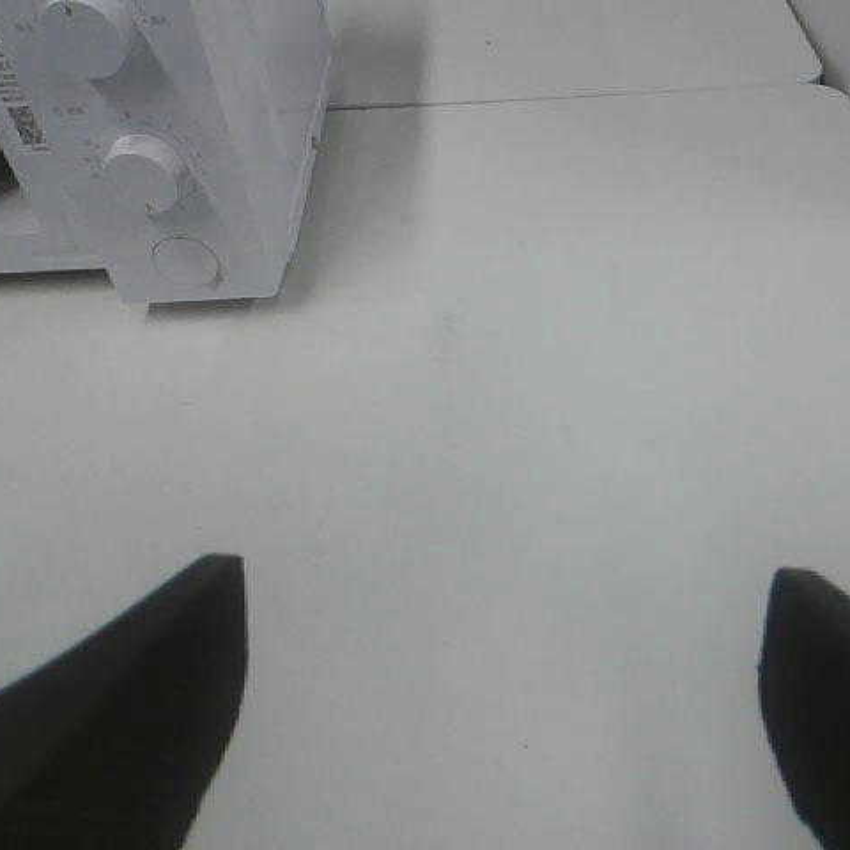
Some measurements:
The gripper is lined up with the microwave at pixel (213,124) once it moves 14.2 centimetres to the left and 3.8 centimetres up.
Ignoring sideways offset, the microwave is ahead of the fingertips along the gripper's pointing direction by 36.2 centimetres.
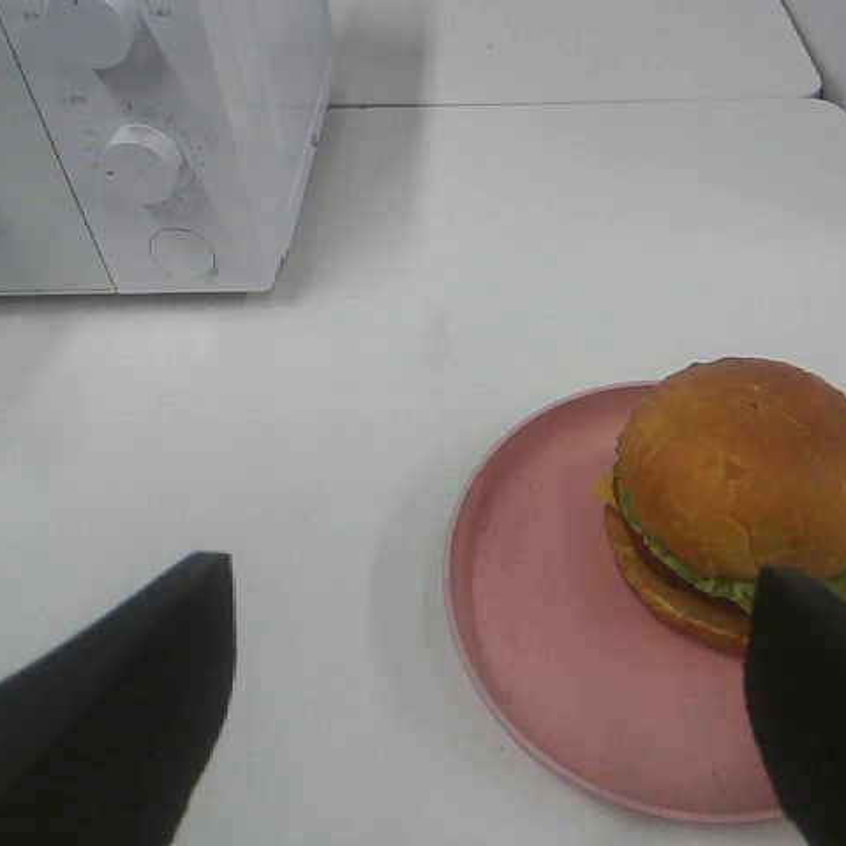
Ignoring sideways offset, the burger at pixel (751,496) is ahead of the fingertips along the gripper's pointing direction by 18.3 centimetres.
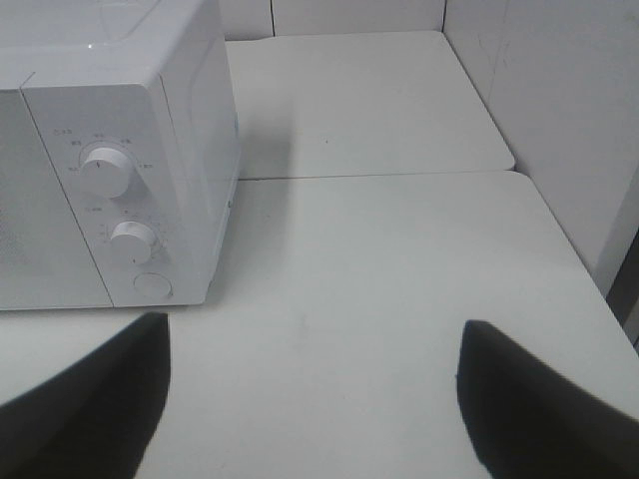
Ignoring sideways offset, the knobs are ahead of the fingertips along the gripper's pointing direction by 27.8 centimetres.
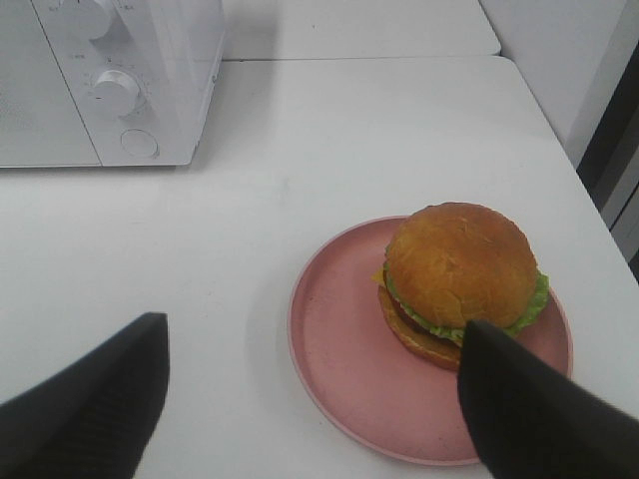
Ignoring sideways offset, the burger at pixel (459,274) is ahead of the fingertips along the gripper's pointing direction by 18.5 centimetres.
